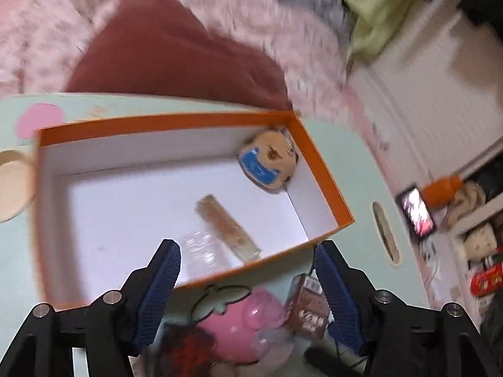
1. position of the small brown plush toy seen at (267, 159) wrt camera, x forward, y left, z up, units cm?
(25.9, -2.1, 2.0)
